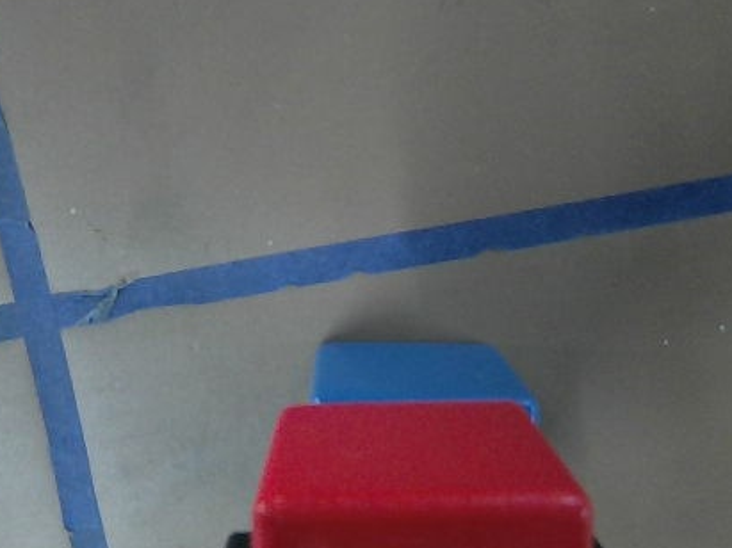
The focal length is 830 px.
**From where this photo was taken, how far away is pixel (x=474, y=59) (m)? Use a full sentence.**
Relative to the camera, pixel (x=474, y=59) sits at a depth of 0.214 metres.

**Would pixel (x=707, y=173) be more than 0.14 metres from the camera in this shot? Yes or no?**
Yes

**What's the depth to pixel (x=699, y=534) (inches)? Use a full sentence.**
Pixel (x=699, y=534) lies at roughly 9.3 inches from the camera.

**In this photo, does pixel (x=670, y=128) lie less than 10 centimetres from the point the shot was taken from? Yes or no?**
No

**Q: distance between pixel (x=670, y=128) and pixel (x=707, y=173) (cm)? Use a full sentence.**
The distance of pixel (x=670, y=128) from pixel (x=707, y=173) is about 1.6 centimetres.

